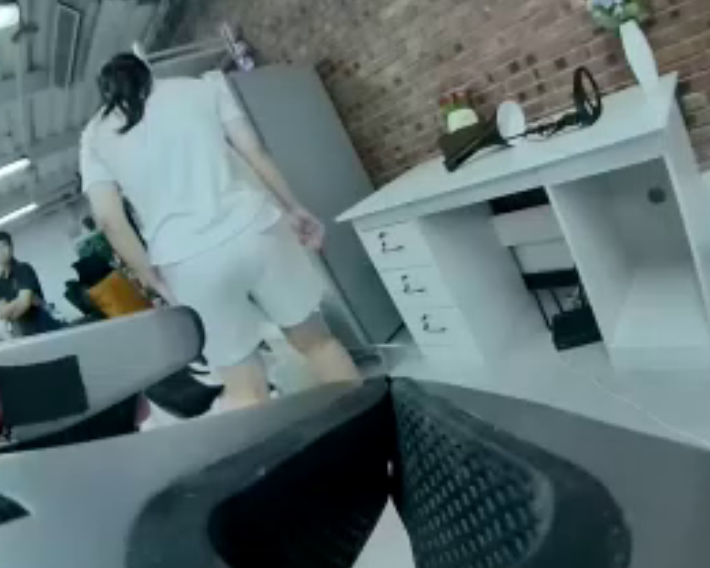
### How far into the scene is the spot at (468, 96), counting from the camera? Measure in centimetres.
145.7 centimetres.

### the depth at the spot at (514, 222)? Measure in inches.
61.5 inches.

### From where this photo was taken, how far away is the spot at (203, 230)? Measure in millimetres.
1043 millimetres.

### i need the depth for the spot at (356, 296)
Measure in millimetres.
1911 millimetres.

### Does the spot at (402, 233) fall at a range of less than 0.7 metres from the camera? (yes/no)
No.

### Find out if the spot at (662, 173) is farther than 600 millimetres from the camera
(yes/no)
Yes.

